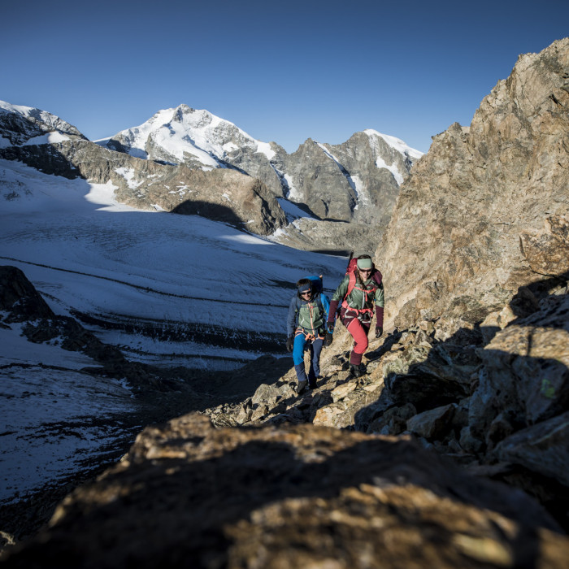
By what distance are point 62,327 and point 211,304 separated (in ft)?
60.1

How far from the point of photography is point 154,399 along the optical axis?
18.0 m

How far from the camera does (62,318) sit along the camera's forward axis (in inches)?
1018

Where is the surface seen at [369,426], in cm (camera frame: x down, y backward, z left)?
(195, -510, -117)

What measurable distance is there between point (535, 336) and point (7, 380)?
737 inches

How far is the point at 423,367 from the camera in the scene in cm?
507

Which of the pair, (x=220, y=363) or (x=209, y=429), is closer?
(x=209, y=429)

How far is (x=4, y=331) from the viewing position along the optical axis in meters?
21.8

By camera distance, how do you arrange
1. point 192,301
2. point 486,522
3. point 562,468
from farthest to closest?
point 192,301
point 562,468
point 486,522

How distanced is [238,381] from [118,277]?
95.0ft

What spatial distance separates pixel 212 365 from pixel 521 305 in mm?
25455

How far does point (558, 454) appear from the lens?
2.16m

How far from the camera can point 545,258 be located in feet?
24.7

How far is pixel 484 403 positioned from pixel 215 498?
2.65 metres

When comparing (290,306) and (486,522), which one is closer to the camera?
(486,522)

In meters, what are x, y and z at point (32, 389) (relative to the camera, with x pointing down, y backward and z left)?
(4.30, -15.12, 10.30)

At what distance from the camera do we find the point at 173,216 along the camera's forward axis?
7894 cm

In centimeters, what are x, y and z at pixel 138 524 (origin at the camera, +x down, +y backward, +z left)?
(105, -162, 64)

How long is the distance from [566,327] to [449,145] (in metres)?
14.5

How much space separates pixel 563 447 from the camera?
7.04 ft

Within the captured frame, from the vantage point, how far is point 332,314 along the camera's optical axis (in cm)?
759

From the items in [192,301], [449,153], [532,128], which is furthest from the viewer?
[192,301]

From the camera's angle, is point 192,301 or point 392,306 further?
point 192,301
